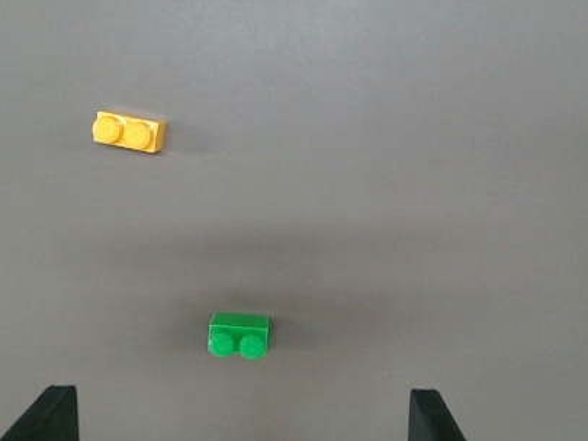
- pixel x=337, y=39 depth (from camera): 0.579m
- pixel x=244, y=305 z distance from camera: 0.639m
- direct distance pixel x=219, y=10–pixel x=401, y=198: 0.277m
